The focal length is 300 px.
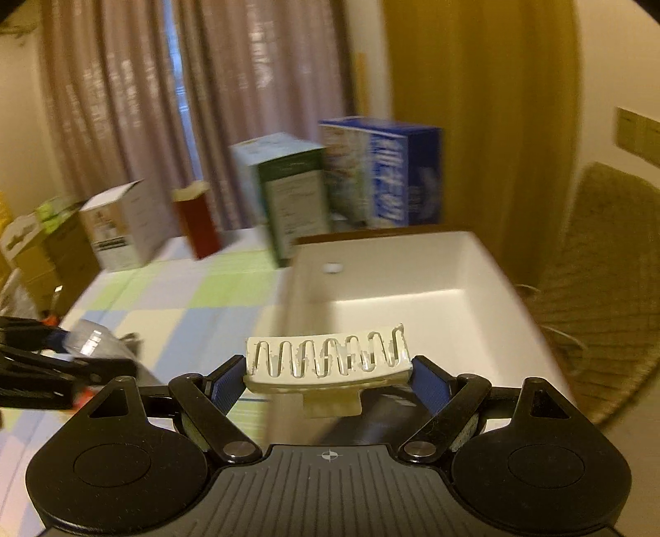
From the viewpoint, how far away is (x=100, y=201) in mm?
550

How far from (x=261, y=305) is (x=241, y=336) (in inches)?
2.70

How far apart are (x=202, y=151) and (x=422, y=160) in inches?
48.19

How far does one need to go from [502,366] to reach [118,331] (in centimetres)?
61.6

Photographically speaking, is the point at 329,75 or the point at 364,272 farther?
the point at 329,75

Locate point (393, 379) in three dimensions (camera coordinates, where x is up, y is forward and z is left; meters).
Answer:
(-0.040, 0.126, -0.028)

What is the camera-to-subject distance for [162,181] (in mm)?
1398

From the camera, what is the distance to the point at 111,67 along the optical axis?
976 mm

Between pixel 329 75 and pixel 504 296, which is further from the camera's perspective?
pixel 329 75

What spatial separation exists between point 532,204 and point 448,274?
45.0 centimetres

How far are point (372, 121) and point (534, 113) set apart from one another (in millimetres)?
402

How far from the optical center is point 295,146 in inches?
20.10

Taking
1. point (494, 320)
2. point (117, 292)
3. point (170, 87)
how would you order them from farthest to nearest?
1. point (170, 87)
2. point (117, 292)
3. point (494, 320)

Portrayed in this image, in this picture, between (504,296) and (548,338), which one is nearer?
(548,338)

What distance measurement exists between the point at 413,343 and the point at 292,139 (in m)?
0.457

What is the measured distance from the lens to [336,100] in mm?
1204

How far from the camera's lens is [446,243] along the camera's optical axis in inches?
16.09

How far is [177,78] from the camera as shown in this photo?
42.32 inches

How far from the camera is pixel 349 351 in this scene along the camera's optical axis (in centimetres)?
13.2

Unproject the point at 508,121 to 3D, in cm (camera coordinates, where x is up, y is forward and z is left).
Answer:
(36.7, 53.4, -40.1)

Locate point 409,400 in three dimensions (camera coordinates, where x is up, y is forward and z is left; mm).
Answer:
(-110, 278, -78)

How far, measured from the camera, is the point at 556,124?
20.46 inches

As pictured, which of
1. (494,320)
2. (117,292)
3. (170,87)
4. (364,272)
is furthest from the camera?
(170,87)
